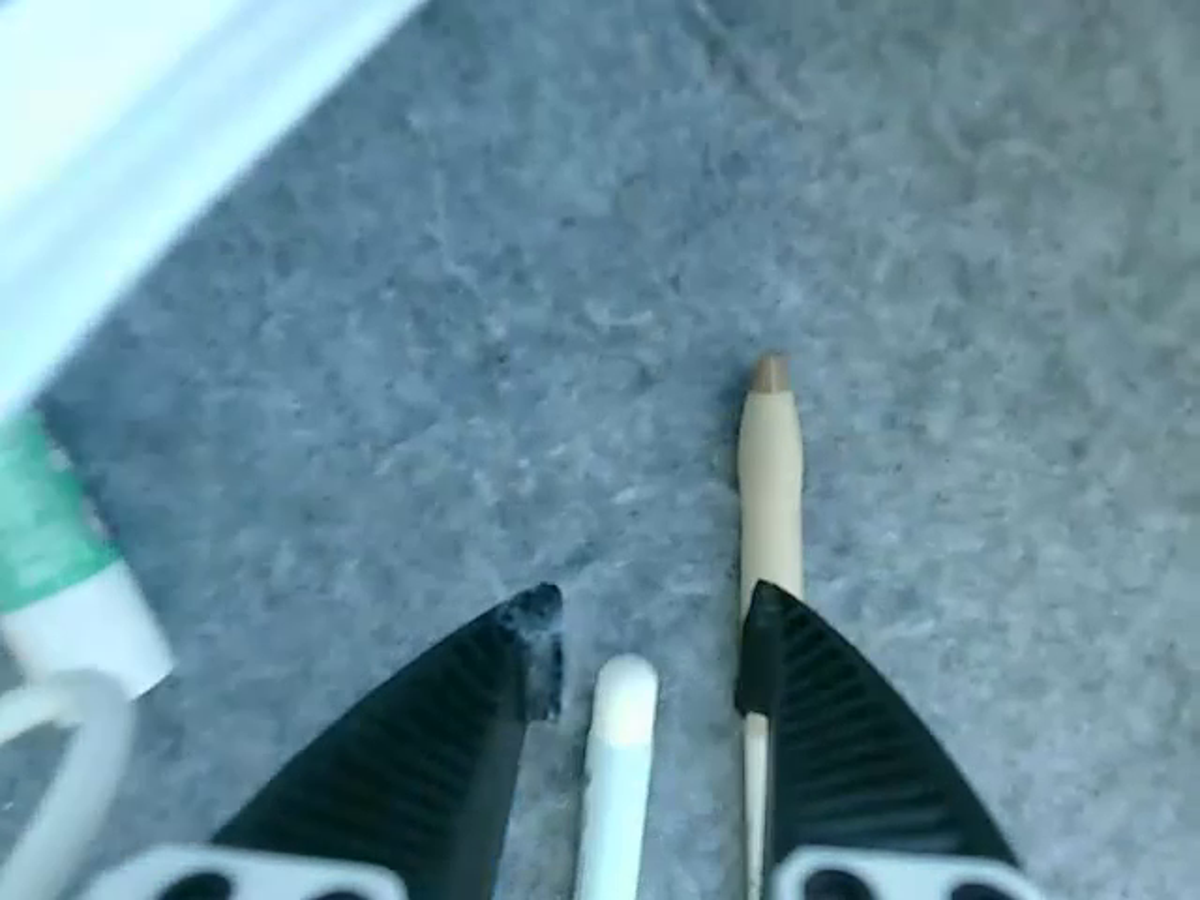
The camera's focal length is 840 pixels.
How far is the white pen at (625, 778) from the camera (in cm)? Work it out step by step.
Actual span ≈ 1.2 cm
Edges: (585, 775), (649, 780)
Span in pixels = √((649 - 585)² + (780 - 775)²) = 64 px
Distance from the camera = focal length · actual span / span in pixels = 840 · 1.2 / 64 = 15.8 cm
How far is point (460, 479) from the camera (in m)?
0.153
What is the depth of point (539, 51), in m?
0.137
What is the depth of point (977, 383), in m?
0.152
